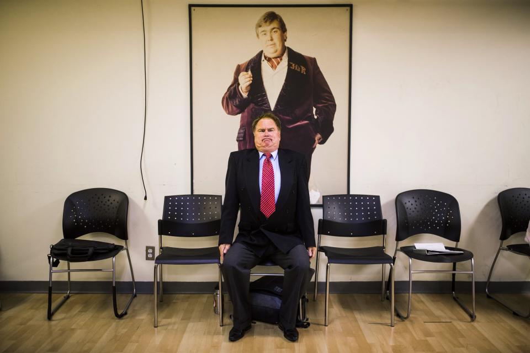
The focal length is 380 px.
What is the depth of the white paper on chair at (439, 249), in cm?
299.6
